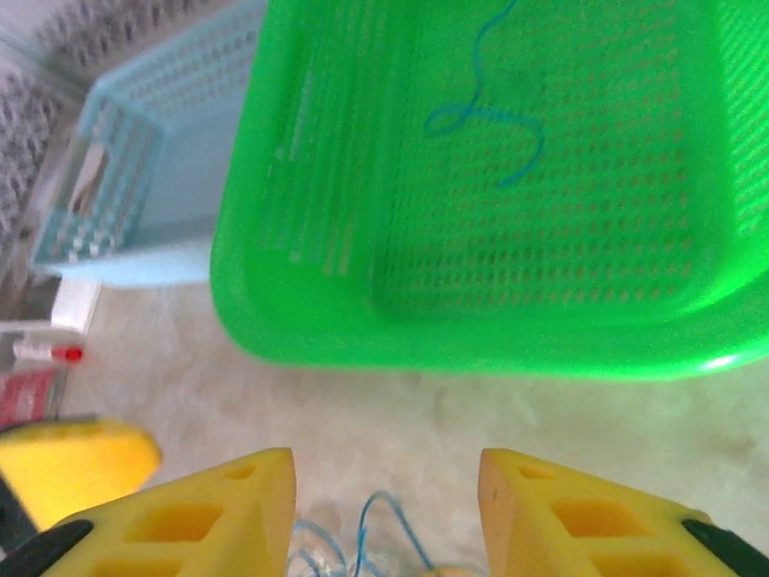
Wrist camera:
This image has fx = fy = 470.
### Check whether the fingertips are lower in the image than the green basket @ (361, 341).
yes

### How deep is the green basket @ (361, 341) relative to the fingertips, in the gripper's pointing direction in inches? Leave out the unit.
3.5

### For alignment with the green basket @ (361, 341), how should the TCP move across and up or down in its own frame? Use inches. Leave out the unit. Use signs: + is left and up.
(+0.4, -1.0)

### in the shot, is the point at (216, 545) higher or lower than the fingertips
lower

